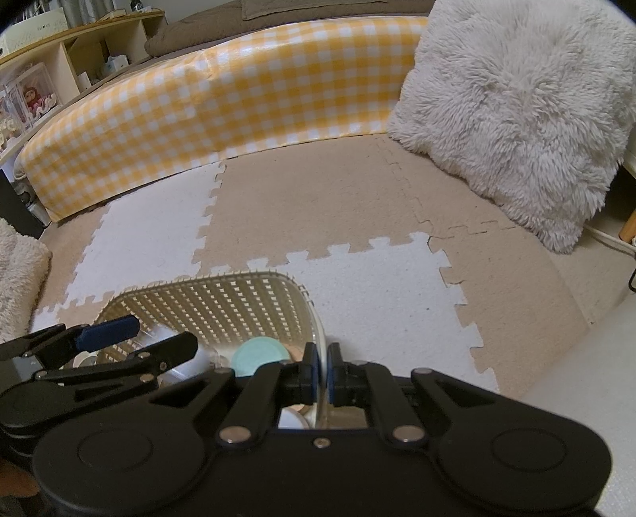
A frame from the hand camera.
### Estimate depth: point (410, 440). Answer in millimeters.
53 millimeters

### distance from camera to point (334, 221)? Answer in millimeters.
363 millimeters

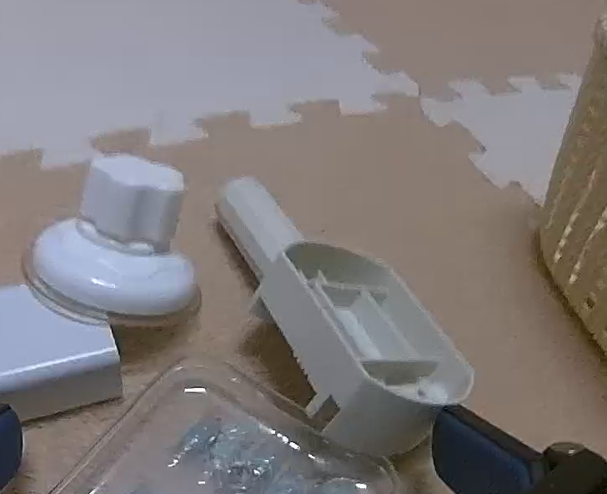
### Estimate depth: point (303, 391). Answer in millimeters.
182 millimeters

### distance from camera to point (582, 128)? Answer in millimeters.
197 millimeters

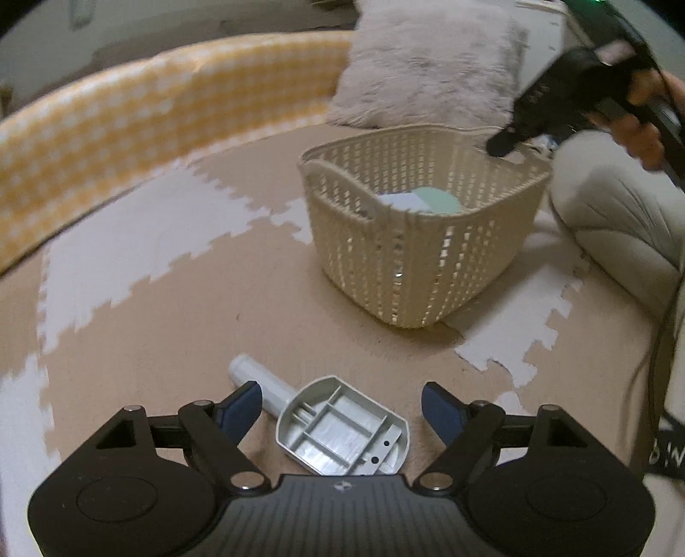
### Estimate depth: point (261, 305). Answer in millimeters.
238 millimeters

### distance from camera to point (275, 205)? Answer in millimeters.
347 millimeters

